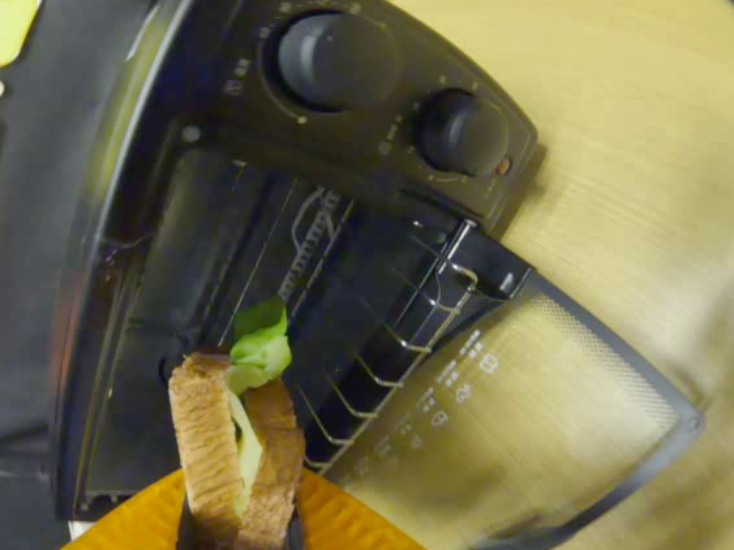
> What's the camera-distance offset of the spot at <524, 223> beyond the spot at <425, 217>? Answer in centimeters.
3.2 cm
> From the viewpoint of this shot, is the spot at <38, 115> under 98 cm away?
Yes
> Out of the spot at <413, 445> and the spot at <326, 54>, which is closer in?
The spot at <326, 54>
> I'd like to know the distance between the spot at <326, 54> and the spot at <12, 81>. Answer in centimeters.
58.2 cm
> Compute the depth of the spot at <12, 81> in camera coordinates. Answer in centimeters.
36.6 cm
